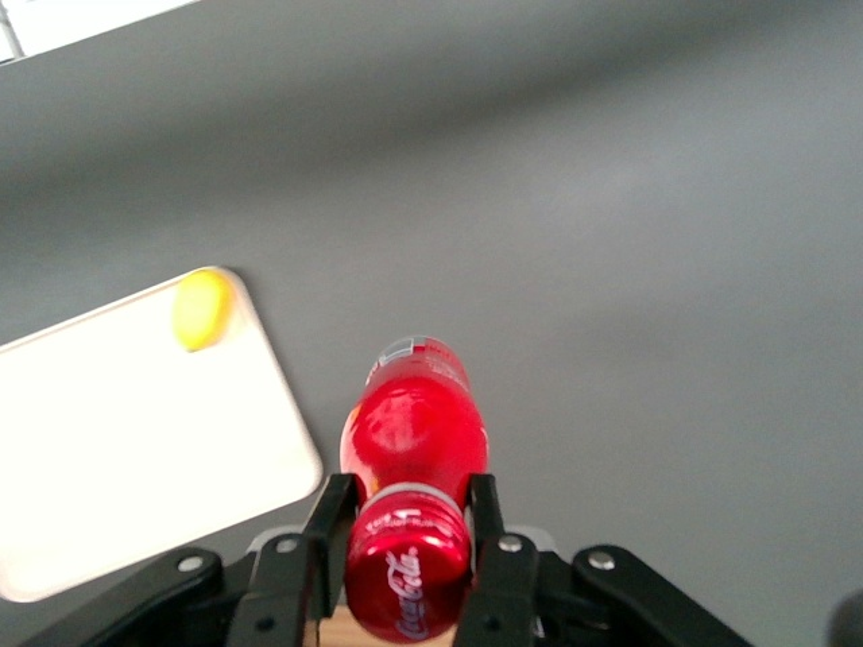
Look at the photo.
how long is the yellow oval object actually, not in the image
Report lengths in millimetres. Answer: 74
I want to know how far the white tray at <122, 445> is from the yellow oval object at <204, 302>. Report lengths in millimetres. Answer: 196
